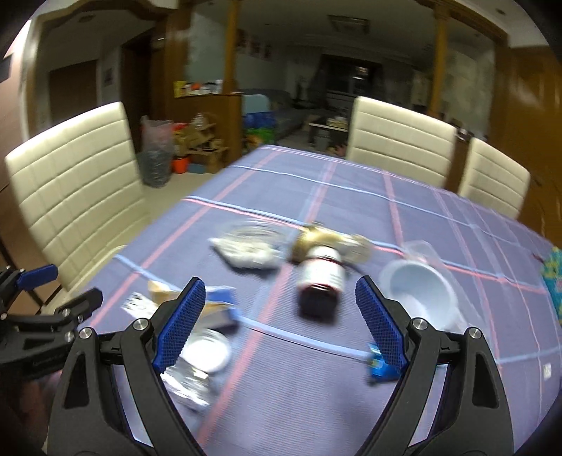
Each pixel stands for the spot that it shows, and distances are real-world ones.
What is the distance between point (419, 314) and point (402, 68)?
608.3 cm

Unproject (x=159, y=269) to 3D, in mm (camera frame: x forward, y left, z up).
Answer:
(230, 147, -53)

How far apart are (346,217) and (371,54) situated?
19.701 ft

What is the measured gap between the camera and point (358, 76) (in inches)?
177.27

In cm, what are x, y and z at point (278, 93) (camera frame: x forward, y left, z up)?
(453.7, 6.6, 318.8)

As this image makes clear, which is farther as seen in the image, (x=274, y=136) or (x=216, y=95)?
(x=274, y=136)

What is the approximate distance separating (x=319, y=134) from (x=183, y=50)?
2351 mm

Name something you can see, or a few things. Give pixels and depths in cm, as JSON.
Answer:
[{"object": "small blue scrap", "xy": [380, 367], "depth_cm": 13.7}, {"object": "purple checked tablecloth", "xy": [351, 196], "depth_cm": 40.6}, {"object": "white cup", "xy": [421, 288], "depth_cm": 19.3}, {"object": "silver foil pack", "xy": [190, 379], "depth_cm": 13.4}, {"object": "torn brown-and-blue packet", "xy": [211, 302], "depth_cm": 17.3}, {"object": "gold wrapper", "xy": [315, 239], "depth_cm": 23.1}]

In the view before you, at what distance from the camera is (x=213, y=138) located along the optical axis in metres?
2.23

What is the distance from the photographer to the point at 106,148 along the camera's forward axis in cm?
42.0

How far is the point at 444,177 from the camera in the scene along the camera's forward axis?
2.047 ft

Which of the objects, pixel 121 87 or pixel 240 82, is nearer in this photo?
pixel 121 87

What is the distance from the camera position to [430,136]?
0.59m

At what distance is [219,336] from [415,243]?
0.31 metres

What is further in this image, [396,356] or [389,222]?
[389,222]

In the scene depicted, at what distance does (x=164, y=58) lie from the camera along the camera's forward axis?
1702 millimetres

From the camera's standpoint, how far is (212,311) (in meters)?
0.16

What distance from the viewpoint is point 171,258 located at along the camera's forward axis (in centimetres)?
24.6
